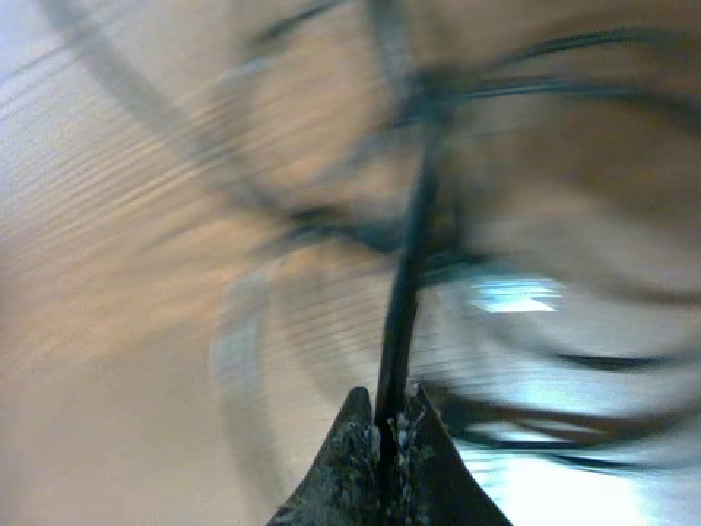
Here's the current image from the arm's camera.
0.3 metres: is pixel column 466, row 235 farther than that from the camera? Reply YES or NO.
NO.
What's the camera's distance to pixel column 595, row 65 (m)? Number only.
0.162
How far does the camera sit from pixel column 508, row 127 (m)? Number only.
0.179
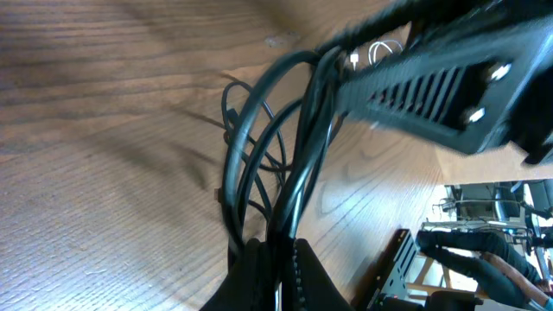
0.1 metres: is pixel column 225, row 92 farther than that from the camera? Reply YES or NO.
YES.
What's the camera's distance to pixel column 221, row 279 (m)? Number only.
0.297
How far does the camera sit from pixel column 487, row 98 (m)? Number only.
0.118
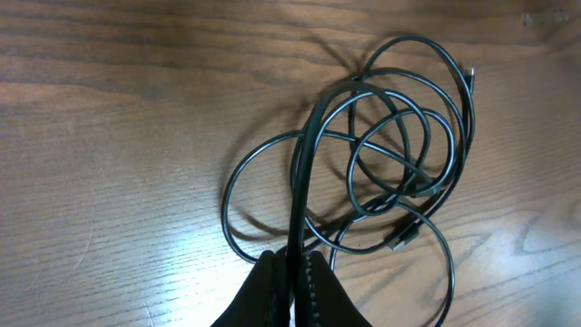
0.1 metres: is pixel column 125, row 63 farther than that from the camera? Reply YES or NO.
YES.
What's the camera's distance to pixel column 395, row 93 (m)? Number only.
0.242
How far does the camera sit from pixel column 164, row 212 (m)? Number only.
0.206
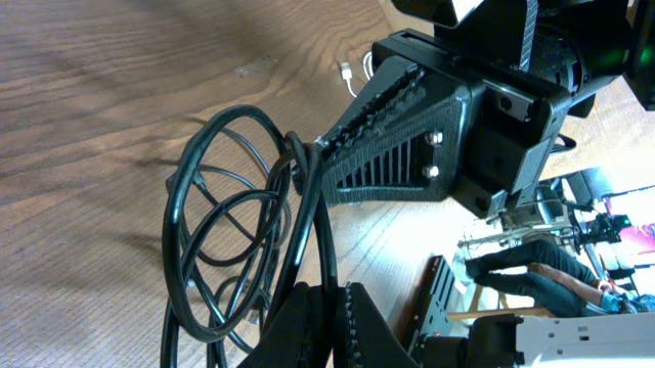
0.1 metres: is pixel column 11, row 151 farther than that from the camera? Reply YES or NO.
YES.
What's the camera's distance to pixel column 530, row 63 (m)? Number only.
0.165
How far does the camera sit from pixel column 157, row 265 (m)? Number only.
0.273
